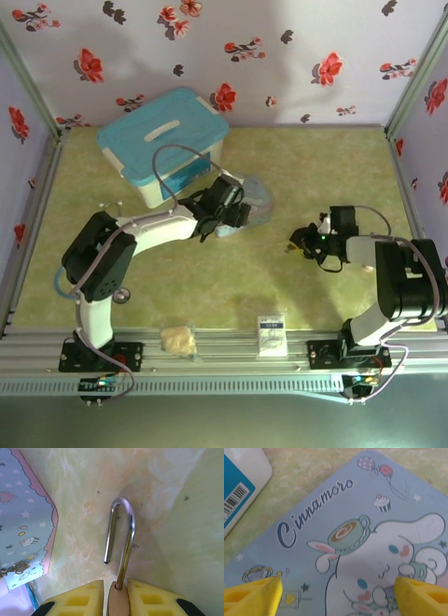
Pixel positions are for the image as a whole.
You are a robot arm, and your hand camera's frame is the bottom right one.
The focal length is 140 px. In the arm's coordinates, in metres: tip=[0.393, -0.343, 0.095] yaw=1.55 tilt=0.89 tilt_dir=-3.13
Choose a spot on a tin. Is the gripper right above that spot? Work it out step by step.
Tin: pixel (364, 518)
Going straight down, the gripper lands at: (337, 575)
Offset right in the image ≈ 0.022 m
Offset up in the image ≈ 0.044 m
Image right, in the arm's axes = (cos(yaw), sin(yaw)) = (cos(1.55), sin(1.55)) = (0.021, 1.000)
Image up, in the arm's axes = (-sin(yaw), cos(yaw)) = (-1.000, 0.021)
Move = offset right · image right + offset up · image up = 0.022 · (0.021, 1.000) + 0.044 · (-1.000, 0.021) = (-0.044, 0.023) m
New position = tip + move = (0.393, -0.343) + (-0.044, 0.023) = (0.349, -0.320) m
Length of the move = √((-0.044)² + 0.023²) = 0.050 m
Lined up (within 0.02 m)? 0.050 ≥ 0.02, so no
